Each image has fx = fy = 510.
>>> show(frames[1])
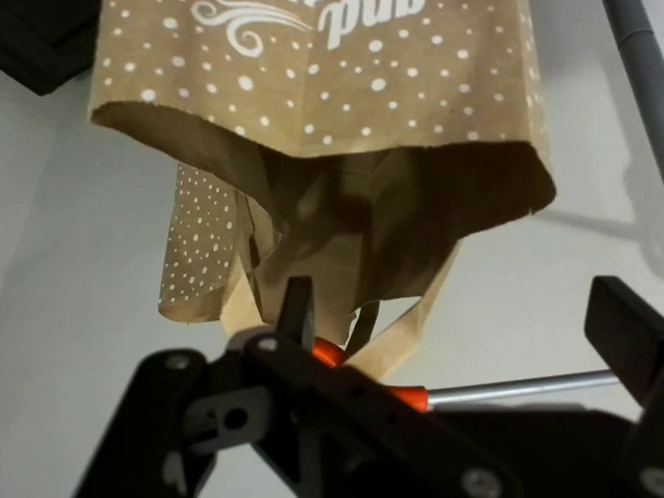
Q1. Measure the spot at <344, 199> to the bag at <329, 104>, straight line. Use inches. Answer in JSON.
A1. {"answer_in": 11.3}

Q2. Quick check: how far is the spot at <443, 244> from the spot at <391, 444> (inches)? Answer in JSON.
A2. {"answer_in": 8.0}

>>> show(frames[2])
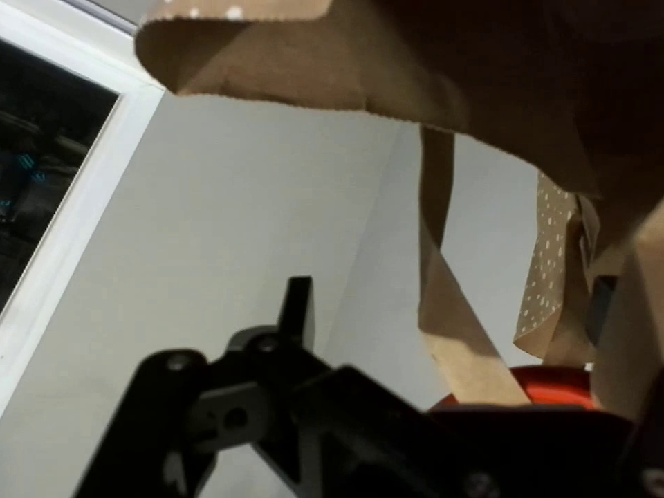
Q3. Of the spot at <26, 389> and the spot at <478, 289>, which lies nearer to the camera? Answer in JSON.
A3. {"answer": "spot at <478, 289>"}

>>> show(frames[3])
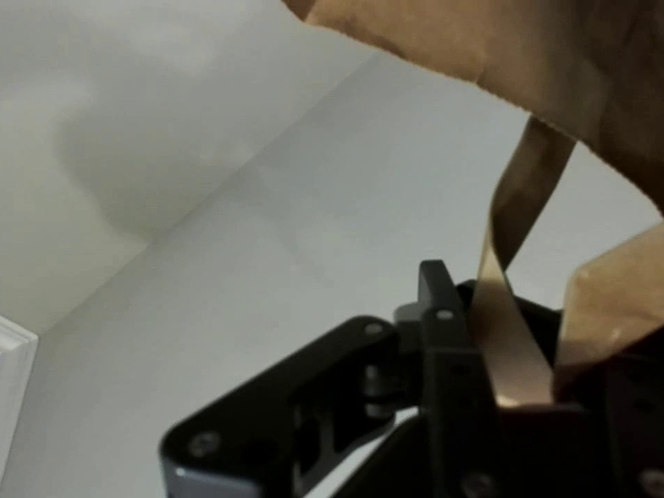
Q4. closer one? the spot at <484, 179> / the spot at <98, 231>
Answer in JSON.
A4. {"answer": "spot at <484, 179>"}

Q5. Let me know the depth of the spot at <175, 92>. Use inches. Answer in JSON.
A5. {"answer_in": 40.5}

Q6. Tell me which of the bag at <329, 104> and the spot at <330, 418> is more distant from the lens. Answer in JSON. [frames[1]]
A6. {"answer": "bag at <329, 104>"}

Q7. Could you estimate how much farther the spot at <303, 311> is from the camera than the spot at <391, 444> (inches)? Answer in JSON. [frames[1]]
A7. {"answer_in": 2.2}

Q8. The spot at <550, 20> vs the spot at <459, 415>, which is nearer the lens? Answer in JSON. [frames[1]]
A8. {"answer": "spot at <459, 415>"}

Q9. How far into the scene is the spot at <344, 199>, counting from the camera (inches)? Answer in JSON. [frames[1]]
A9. {"answer_in": 19.0}

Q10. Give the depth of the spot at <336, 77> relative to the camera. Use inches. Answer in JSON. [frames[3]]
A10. {"answer_in": 42.9}

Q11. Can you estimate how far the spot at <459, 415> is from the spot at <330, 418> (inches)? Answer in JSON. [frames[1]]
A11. {"answer_in": 1.0}

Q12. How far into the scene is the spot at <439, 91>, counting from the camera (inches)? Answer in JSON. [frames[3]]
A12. {"answer_in": 33.9}

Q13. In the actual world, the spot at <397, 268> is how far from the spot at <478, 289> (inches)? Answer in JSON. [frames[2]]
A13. {"answer_in": 12.0}

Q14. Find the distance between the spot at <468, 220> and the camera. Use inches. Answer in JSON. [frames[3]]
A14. {"answer_in": 25.4}

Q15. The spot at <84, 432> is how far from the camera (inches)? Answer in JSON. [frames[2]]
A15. {"answer_in": 40.9}

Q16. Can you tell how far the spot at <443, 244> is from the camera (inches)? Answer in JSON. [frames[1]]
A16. {"answer_in": 10.7}

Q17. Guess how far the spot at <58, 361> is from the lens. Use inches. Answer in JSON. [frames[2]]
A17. {"answer_in": 41.6}

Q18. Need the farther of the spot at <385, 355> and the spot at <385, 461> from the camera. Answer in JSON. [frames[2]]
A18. {"answer": "spot at <385, 355>"}

